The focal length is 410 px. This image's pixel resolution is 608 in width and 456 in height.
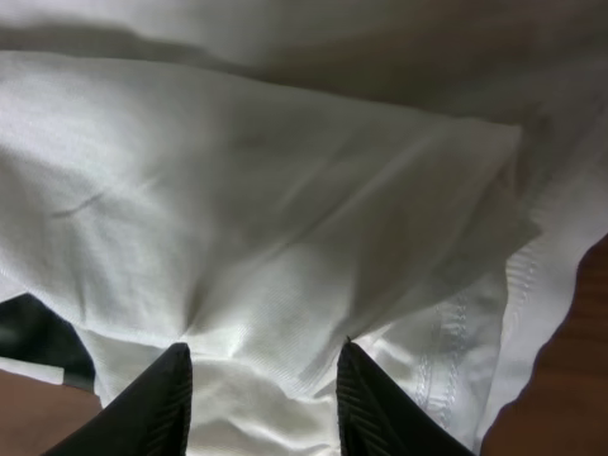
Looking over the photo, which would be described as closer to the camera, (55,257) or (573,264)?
(55,257)

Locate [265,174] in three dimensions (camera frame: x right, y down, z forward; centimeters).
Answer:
(-0.9, -1.2, 9.1)

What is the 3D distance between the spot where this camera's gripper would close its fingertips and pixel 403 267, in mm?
41

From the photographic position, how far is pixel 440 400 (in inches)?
4.31

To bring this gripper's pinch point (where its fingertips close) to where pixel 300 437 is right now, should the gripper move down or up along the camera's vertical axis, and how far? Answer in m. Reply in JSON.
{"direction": "down", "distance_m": 0.035}

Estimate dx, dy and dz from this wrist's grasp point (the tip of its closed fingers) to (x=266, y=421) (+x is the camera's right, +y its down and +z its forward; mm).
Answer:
(-3, 29, 39)

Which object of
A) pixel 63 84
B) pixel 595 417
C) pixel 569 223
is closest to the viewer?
pixel 63 84

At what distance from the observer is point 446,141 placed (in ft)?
0.29

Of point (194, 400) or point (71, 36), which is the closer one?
point (71, 36)

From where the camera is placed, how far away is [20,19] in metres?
0.09

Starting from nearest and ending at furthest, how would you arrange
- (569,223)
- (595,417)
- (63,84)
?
(63,84) < (569,223) < (595,417)

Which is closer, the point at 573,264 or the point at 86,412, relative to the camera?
the point at 573,264

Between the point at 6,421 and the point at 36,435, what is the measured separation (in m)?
0.01

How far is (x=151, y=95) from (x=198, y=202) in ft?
0.08

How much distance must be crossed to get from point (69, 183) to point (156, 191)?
0.069ft

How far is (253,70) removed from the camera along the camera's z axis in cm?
9.8

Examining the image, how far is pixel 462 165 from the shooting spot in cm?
9.1

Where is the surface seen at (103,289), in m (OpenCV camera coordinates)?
(-0.050, 0.015, 0.097)

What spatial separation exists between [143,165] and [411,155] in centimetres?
5.9

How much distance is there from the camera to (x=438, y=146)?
90 millimetres

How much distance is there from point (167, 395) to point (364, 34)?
0.09 m

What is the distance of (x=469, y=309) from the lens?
0.10 meters

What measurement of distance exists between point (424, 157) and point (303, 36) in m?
0.04

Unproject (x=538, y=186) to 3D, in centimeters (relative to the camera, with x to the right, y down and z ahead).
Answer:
(5.9, -1.0, 10.9)

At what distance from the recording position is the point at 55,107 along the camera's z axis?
3.27 inches

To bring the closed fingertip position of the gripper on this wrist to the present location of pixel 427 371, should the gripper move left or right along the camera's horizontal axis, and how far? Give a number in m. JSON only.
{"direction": "right", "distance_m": 0.041}

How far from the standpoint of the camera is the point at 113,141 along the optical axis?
8.7cm
